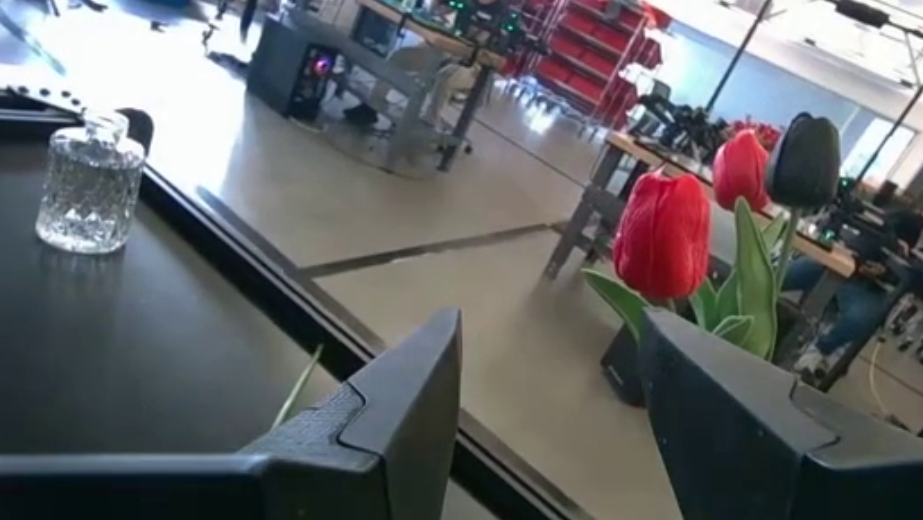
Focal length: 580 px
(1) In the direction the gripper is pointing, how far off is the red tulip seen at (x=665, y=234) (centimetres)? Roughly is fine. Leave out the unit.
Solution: 8
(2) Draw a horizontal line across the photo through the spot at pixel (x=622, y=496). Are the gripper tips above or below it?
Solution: above
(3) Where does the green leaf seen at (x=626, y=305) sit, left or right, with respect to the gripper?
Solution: right
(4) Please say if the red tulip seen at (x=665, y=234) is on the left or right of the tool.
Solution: right
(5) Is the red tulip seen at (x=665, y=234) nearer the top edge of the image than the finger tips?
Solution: yes
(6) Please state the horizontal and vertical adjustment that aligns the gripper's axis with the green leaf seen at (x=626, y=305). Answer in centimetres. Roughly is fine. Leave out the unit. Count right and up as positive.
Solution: 3, -4
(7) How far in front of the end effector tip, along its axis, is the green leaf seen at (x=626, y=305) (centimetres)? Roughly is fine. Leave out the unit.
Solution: 10
